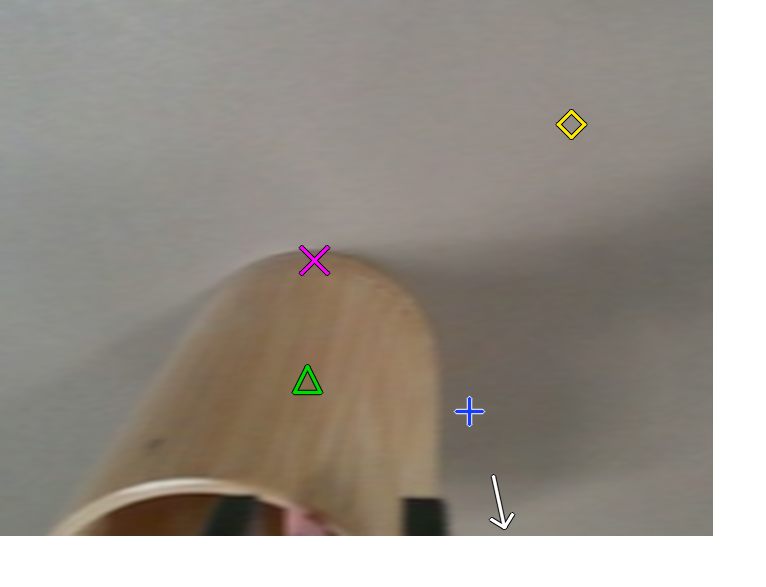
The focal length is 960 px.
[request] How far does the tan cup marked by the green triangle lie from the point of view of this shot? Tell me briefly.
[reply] 0.220 meters from the camera.
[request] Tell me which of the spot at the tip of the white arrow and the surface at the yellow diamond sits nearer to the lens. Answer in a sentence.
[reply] The surface at the yellow diamond is the nearer one.
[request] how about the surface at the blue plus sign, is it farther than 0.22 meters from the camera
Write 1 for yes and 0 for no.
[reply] 1
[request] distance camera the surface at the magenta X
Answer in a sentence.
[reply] It's 0.292 meters away.
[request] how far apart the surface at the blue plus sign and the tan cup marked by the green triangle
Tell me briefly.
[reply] Looks like 0.107 meters.
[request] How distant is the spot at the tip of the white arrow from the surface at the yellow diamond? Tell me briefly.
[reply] Around 0.139 meters, point to point.
